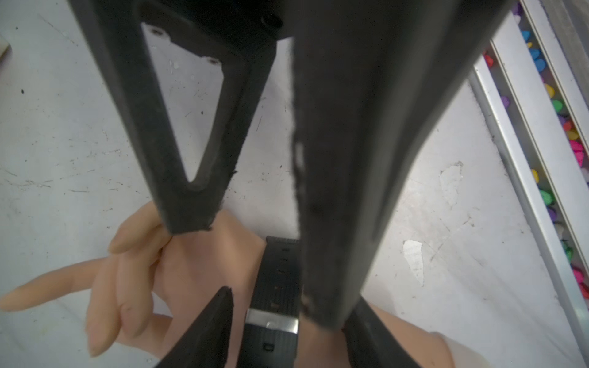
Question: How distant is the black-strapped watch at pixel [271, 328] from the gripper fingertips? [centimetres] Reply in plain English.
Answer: The black-strapped watch at pixel [271, 328] lies roughly 1.5 centimetres from the fingertips.

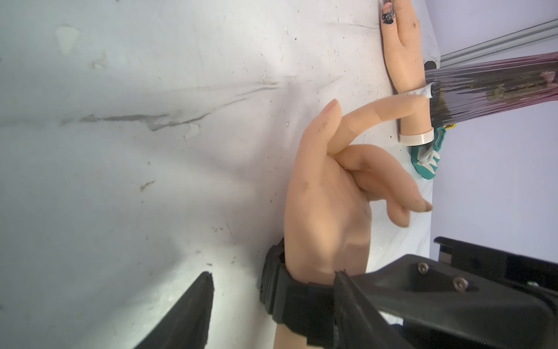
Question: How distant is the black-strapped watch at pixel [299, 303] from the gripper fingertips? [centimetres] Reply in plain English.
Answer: The black-strapped watch at pixel [299, 303] lies roughly 1.8 centimetres from the fingertips.

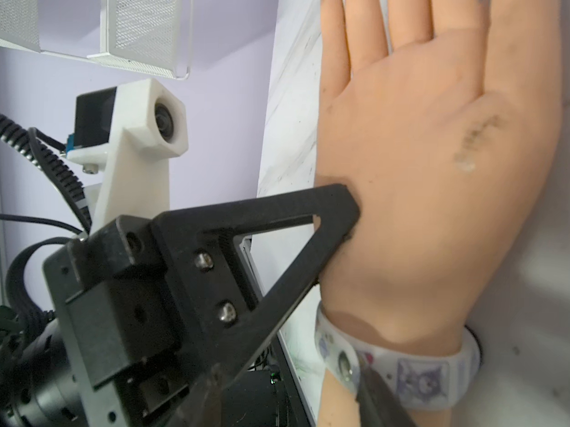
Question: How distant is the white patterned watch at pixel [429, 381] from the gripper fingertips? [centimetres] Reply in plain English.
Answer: The white patterned watch at pixel [429, 381] lies roughly 4.5 centimetres from the fingertips.

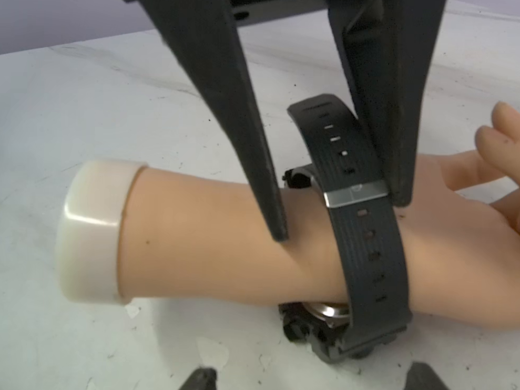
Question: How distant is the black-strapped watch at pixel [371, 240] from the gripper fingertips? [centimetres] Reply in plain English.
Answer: The black-strapped watch at pixel [371, 240] lies roughly 4.2 centimetres from the fingertips.

